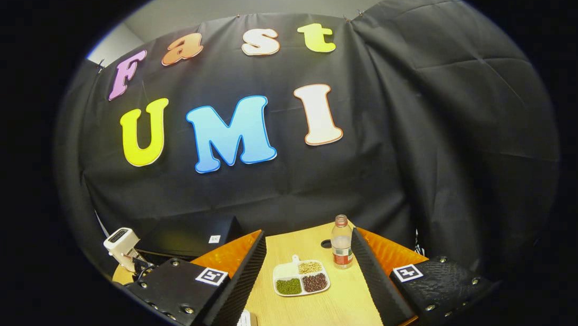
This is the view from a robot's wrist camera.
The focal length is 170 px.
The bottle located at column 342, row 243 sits 14.0in from the camera.
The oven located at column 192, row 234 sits 15.6in from the camera.
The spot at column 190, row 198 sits 23.6in from the camera.
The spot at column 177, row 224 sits 18.4in from the camera.
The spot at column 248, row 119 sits 25.0in from the camera.
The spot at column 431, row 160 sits 21.1in from the camera.
